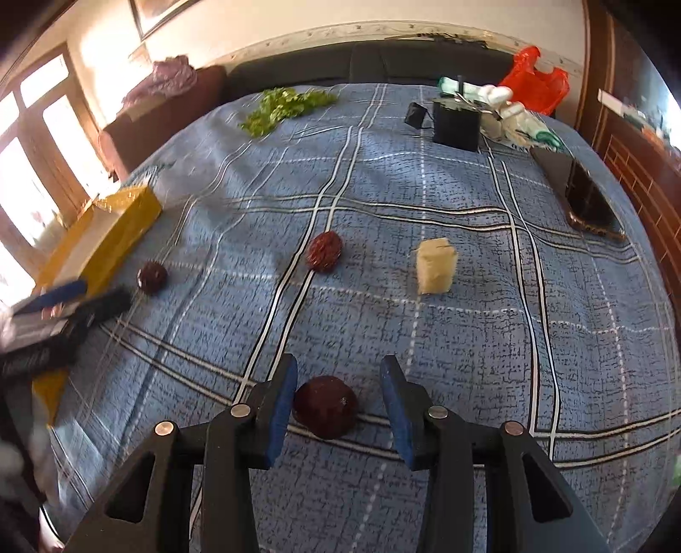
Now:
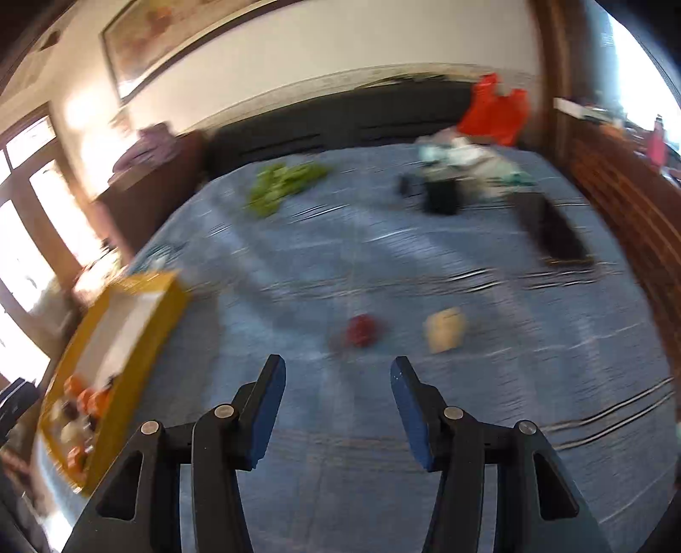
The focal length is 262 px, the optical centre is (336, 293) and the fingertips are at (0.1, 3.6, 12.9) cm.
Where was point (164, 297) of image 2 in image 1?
[131, 208]
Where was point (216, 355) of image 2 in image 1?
[167, 267]
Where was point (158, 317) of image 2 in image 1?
[122, 228]
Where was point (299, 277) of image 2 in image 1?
[273, 190]
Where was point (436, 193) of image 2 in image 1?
[451, 124]
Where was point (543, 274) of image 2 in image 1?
[564, 234]
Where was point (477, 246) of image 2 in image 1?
[490, 184]
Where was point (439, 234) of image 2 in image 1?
[447, 163]
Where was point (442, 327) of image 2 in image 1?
[430, 263]
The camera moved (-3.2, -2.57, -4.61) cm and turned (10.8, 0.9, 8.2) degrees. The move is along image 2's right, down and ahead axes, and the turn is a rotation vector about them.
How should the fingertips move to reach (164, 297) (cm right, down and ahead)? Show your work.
Same point in image 1: (131, 208)
Lens distortion: too large to triangulate
Depth ≈ 26.8 cm
Right of the camera ≈ -20.8 cm
Down from the camera ≈ 0.5 cm
From the fingertips = (right, down, depth) − fingertips = (-20.8, 0.5, 26.8) − (0.1, 3.6, 12.9) = (-20.9, -3.1, 13.9) cm
If I closed now, would that point be between the fingertips? no
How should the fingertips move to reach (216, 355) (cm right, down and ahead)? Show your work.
Same point in image 1: (167, 267)
Lens distortion: too large to triangulate
Depth ≈ 24.1 cm
Right of the camera ≈ -12.3 cm
Down from the camera ≈ 6.3 cm
From the fingertips = (right, down, depth) − fingertips = (-12.3, 6.3, 24.1) − (0.1, 3.6, 12.9) = (-12.4, 2.7, 11.2) cm
If I closed now, would that point be between the fingertips? no
